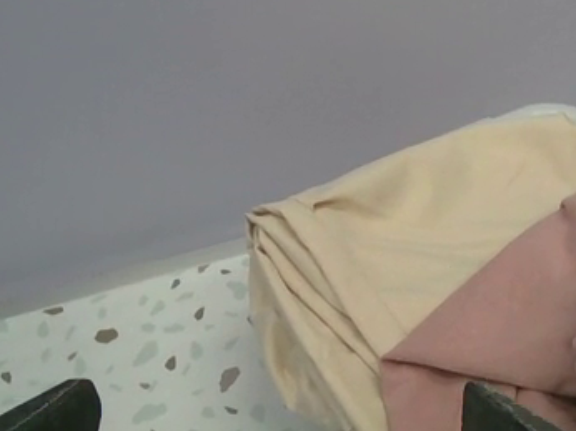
Input: Do you have the clothes in sight? True or false?
Output: true
Input: Which one is less deep in the scene, the point at (485, 421) or the point at (495, 4)?
Output: Going with the point at (485, 421).
Input: the camera and the point at (505, 386) more than 700 mm apart? True or false?
Output: false
